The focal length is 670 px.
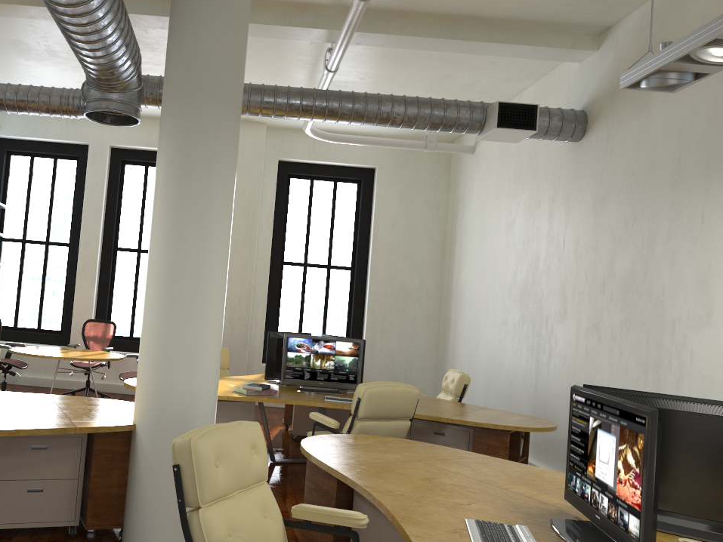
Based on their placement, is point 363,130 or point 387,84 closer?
point 387,84

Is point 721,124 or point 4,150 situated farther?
point 4,150

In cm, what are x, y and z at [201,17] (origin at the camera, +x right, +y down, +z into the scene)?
(-97, -156, 401)

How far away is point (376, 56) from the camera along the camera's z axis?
771 centimetres

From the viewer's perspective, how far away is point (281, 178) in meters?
10.9

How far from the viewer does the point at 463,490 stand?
333 cm

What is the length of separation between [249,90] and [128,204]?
11.0 meters

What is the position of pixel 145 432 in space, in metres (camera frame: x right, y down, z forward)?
(-1.28, 0.98, 3.85)

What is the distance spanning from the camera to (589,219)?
700cm

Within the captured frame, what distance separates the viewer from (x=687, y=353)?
5.51 meters

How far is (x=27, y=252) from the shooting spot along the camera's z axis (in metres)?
15.0

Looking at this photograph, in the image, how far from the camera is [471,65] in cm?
794

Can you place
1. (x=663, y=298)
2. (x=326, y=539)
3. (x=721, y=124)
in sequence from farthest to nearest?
(x=663, y=298) > (x=721, y=124) > (x=326, y=539)

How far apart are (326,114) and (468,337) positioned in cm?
434

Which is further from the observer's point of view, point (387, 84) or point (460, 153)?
point (460, 153)

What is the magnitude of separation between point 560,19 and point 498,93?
6.92 ft

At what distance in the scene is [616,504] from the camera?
2639mm

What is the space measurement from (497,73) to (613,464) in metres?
6.28

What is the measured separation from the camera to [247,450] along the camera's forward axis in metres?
2.78

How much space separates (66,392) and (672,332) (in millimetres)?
7872

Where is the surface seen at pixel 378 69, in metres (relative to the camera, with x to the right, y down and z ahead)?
(0.18, -2.37, 8.09)

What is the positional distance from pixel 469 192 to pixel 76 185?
6.11 m

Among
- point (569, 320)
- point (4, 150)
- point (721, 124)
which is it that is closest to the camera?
point (721, 124)
